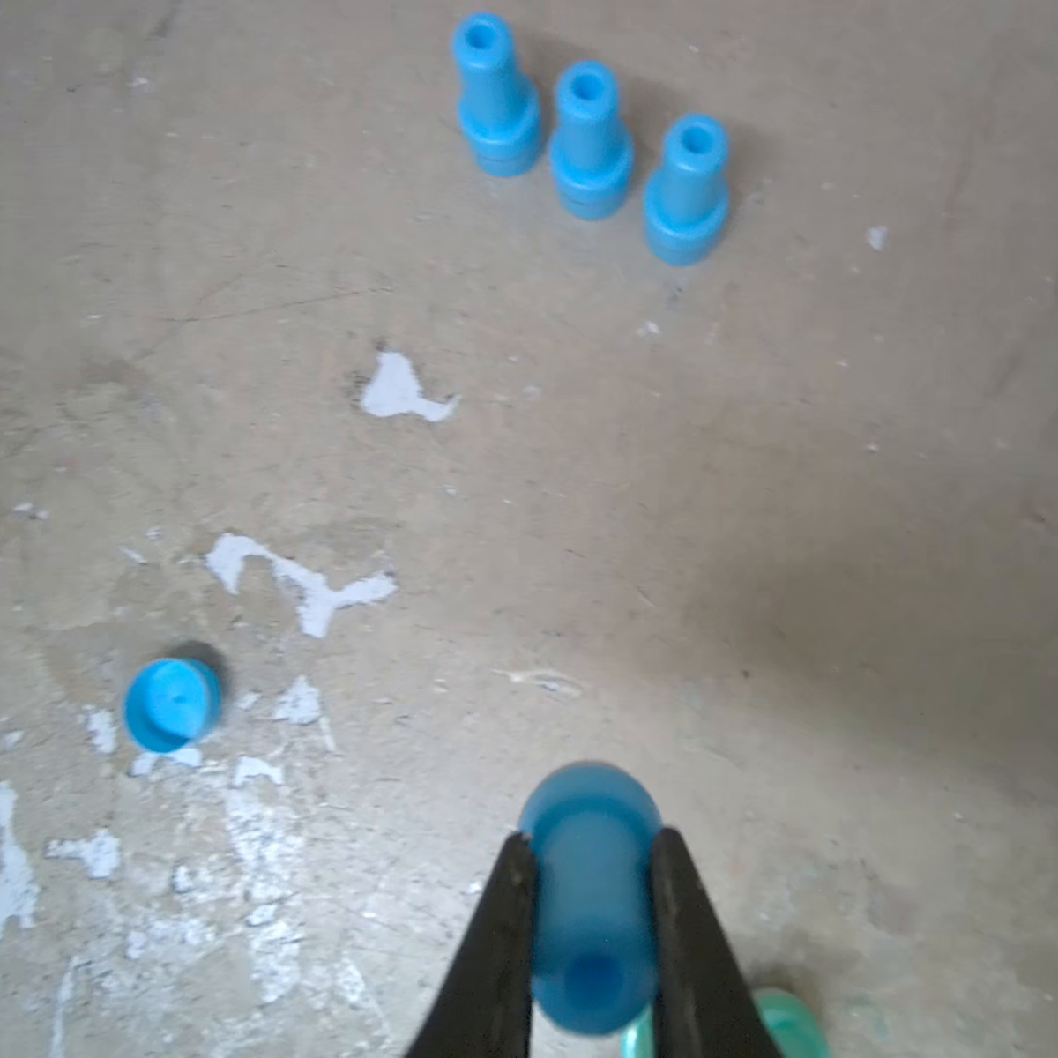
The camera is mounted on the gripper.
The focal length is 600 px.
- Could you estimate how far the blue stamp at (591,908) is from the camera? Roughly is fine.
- around 79 millimetres
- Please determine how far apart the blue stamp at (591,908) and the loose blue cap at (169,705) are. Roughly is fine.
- around 169 millimetres
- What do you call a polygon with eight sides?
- An octagon
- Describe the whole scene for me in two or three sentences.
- Seen from above, a scuffed brownish-grey surface has three blue, stepped plastic pieces standing in a row near the top and a round, open blue cap at the left. At the bottom, my dark gripper fingers hold another blue piece close to the camera. Green objects are partly visible behind the gripper at the bottom edge.
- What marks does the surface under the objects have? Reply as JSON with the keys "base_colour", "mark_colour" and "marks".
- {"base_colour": "brownish grey", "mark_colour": "whitish", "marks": "irregular chipped patches and scratches"}
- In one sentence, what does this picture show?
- Dark gripper fingers hold a blue plastic piece above a worn, brownish-grey surface, with other blue pieces and some green ones partly in view.
